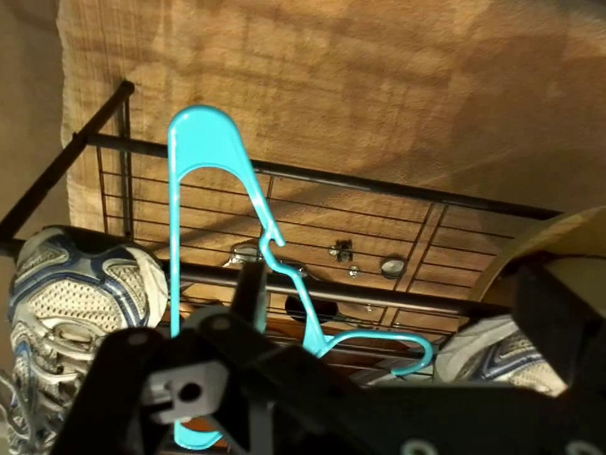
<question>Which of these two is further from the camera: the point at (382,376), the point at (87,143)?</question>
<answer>The point at (382,376)</answer>
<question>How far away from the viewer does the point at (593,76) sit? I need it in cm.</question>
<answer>Approximately 57.8 centimetres</answer>
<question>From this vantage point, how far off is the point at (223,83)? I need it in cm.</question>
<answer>Approximately 58.5 centimetres</answer>
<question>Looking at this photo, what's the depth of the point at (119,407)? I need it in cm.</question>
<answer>Approximately 8.6 centimetres</answer>
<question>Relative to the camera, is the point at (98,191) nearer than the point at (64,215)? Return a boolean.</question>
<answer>True</answer>
